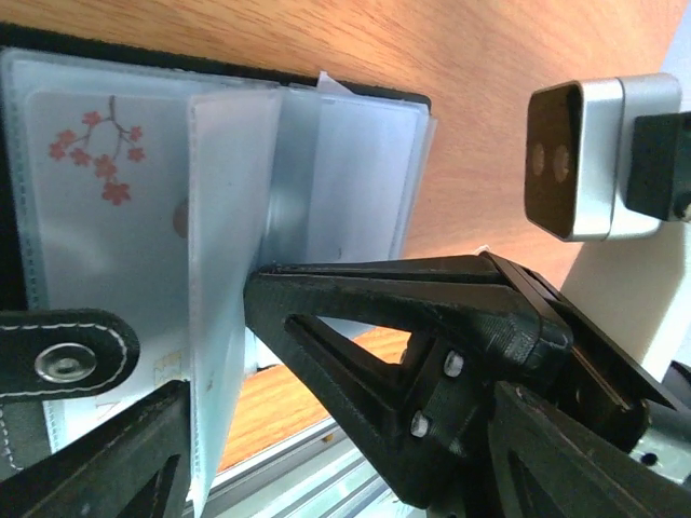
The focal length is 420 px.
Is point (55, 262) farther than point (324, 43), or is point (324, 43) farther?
point (324, 43)

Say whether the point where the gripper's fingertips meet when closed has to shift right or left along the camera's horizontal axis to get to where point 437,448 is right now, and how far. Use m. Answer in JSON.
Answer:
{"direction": "right", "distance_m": 0.025}

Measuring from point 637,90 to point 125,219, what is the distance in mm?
122

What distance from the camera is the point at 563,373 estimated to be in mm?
108

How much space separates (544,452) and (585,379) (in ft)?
0.109

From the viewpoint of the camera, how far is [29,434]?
10.3cm

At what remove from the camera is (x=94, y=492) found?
0.206ft

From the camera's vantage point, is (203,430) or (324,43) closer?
(203,430)

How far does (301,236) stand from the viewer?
0.141m

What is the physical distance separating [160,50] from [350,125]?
60 mm

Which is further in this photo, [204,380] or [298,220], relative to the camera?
[298,220]

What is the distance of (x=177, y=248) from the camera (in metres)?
0.109

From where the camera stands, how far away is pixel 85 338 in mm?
75

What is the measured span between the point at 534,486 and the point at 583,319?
0.191 feet

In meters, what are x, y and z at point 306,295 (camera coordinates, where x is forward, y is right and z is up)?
(0.119, -0.010, -0.011)

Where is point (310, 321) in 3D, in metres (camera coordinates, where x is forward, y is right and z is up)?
(0.134, -0.010, -0.021)

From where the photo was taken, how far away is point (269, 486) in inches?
8.28

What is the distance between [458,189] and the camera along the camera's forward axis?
0.752 feet

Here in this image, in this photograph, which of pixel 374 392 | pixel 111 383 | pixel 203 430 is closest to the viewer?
pixel 111 383

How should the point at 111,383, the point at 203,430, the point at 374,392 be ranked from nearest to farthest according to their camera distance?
the point at 111,383
the point at 203,430
the point at 374,392

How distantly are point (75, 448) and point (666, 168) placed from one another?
12.6 centimetres

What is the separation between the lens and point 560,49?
26.2 centimetres

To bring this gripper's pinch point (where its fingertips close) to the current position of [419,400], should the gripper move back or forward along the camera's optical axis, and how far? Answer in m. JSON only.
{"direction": "forward", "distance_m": 0.022}

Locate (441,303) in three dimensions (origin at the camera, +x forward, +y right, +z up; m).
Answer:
(0.105, 0.025, -0.012)

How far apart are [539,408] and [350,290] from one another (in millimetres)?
53

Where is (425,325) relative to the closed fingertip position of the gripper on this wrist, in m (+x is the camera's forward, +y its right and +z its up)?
(0.011, 0.021, 0.016)

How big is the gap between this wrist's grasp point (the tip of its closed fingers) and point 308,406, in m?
0.111
